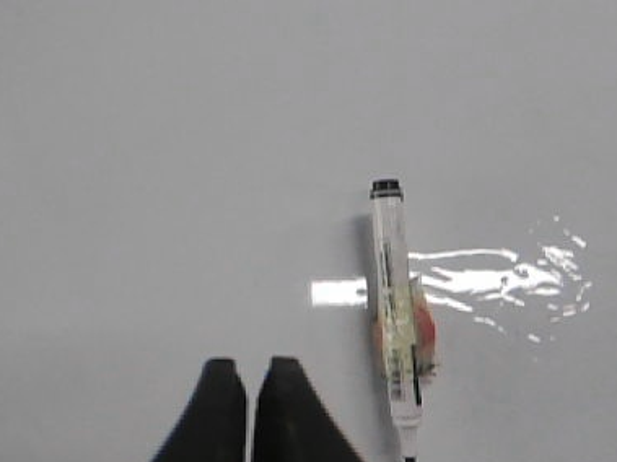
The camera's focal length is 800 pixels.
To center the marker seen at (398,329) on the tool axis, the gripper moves 2.8 inches to the right and 4.7 inches down.
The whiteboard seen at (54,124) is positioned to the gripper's left.
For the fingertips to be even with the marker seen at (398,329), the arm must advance 9.0 inches.
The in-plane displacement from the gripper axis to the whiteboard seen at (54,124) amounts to 3.9 inches to the left and 1.7 inches down.
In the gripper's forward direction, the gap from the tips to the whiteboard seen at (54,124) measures 12.1 inches.
